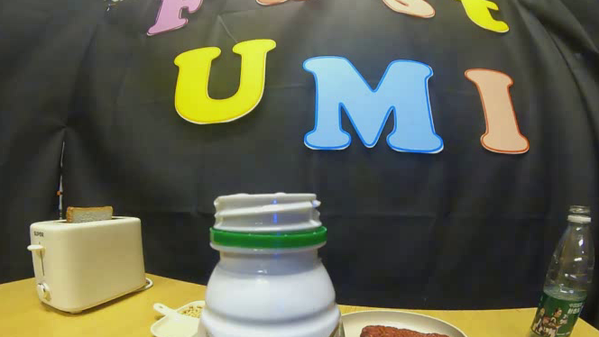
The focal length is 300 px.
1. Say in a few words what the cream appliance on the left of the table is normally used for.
Toasting slices of bread
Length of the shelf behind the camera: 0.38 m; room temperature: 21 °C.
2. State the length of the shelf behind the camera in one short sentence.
The shelf behind the camera is 0.38 m long.
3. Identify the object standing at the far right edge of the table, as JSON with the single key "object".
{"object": "clear bottle with a green label"}
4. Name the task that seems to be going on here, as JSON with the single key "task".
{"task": "preparing a simple meal"}
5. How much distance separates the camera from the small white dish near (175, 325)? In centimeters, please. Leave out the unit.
30.4
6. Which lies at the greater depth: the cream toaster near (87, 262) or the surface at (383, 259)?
surface at (383, 259)
